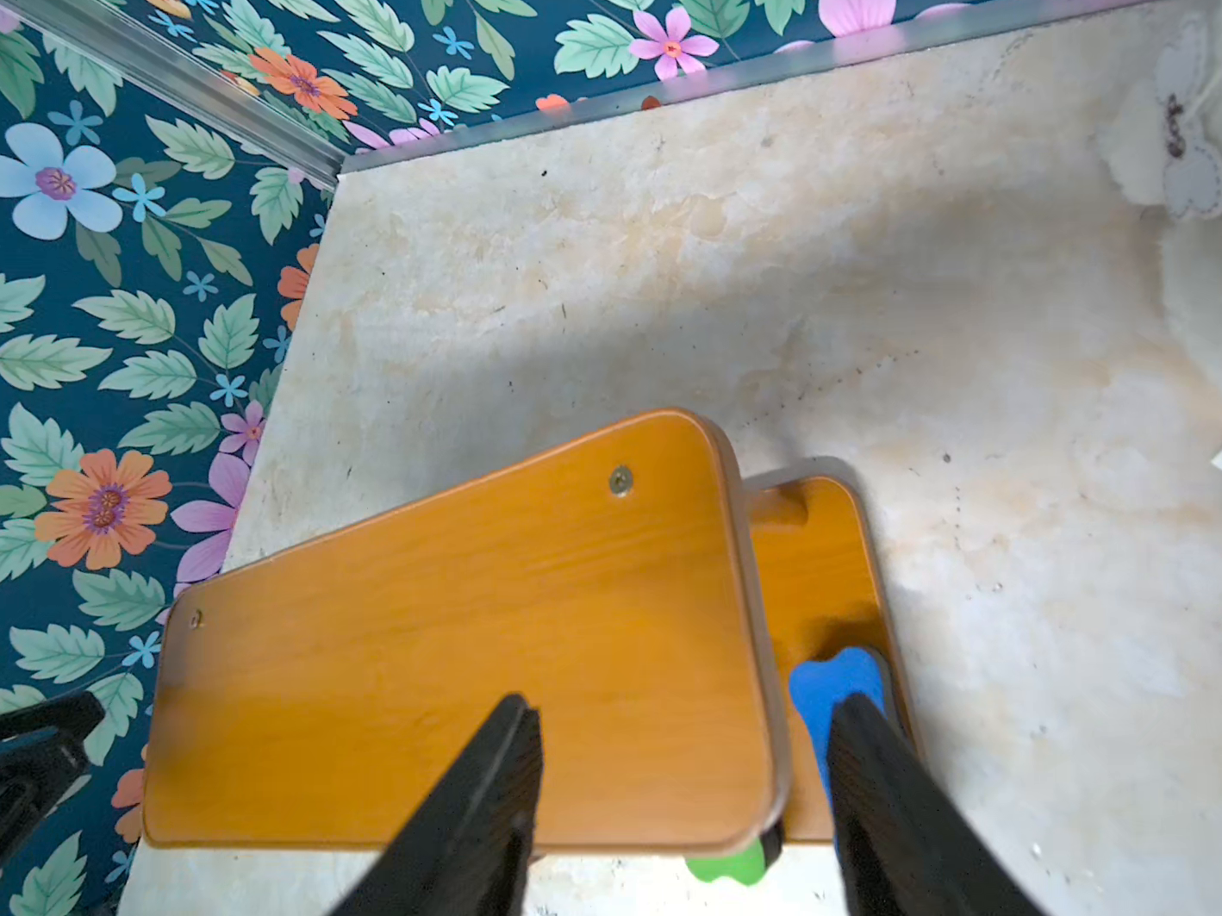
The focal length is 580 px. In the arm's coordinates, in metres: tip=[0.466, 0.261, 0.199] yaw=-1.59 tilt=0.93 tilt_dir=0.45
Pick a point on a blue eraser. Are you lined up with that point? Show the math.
Blue eraser: pixel (827, 682)
Spot straight below the gripper: (756, 698)
Offset right in the image ≈ -0.019 m, ignoring height (the point only appears right of the landing spot because of the viewpoint)
Offset up in the image ≈ -0.007 m, ignoring height (the point only appears above the landing spot because of the viewpoint)
Image right, in the arm's axes = (cos(yaw), sin(yaw)) = (cos(-1.59), sin(-1.59)) = (-0.019, -1.000)
Image up, in the arm's axes = (-sin(yaw), cos(yaw)) = (1.000, -0.019)
Move = offset right · image right + offset up · image up = -0.019 · (-0.019, -1.000) + (-0.007) · (1.000, -0.019) = (-0.007, 0.019) m
Target = tip + move = (0.466, 0.261) + (-0.007, 0.019) = (0.459, 0.280) m
Length of the move = √((-0.007)² + 0.019²) = 0.02025 m
Lined up (within 0.02 m)? 0.02025 ≥ 0.02, so no
